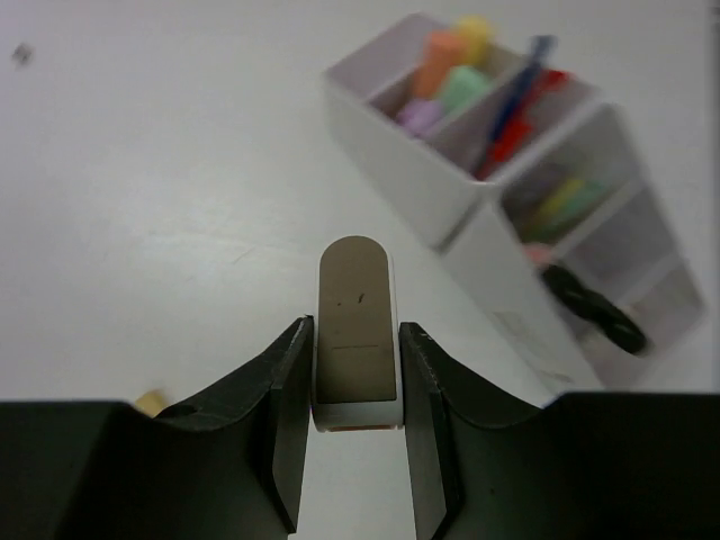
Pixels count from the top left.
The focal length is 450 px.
Estimate how far the white tray at x=394, y=128 lies from the black-handled scissors at x=591, y=307 in the physical scene.
(A) 147mm
(B) 68mm
(A)
Tell me the distance between the table at x=170, y=203 and the sleeved eraser at x=357, y=297.
(A) 268mm
(B) 491mm
(A)
Can you tell how far the sleeved eraser at x=357, y=297 is from the camera?
(A) 295mm
(B) 143mm
(C) 607mm
(B)
Range to the table at x=170, y=203?
(A) 534mm
(B) 357mm
(B)
Could you tell me how far apart point x=348, y=376 and point x=695, y=147 really are?
(A) 264mm
(B) 417mm
(B)
Depth reading at the white tray at x=394, y=128?
(A) 71mm
(B) 138mm
(C) 265mm
(D) 512mm
(C)
Determine whether point x=198, y=296 or the black-handled scissors at x=591, y=307 is closer to the camera.
(A) point x=198, y=296
(B) the black-handled scissors at x=591, y=307
(B)
